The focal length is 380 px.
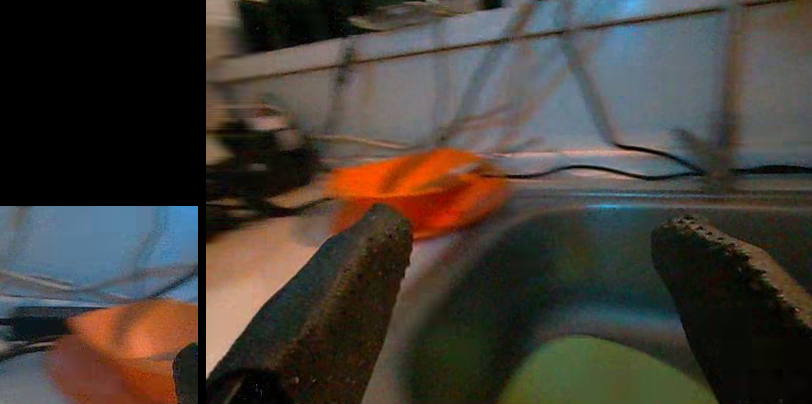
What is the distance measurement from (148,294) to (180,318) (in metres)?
0.086

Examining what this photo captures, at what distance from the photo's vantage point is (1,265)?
19.63 inches

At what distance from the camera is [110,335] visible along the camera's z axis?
370mm

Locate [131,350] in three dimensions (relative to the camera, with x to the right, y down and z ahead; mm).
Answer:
(31, 46, 372)

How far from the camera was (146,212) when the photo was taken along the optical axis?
463 millimetres

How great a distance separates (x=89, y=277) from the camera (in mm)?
491

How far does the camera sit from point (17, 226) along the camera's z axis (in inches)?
18.92

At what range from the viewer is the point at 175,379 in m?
0.106

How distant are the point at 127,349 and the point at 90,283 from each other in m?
0.146

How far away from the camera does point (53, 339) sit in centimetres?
41.0

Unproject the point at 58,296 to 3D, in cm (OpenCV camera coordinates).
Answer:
(-5.4, -1.0, 49.9)

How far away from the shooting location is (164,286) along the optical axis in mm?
482

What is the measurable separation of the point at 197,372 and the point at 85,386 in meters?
0.224

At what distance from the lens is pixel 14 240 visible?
1.597 feet

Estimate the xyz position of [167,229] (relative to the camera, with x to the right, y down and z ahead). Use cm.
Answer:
(7.8, -8.8, 46.6)

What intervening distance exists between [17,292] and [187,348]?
426mm
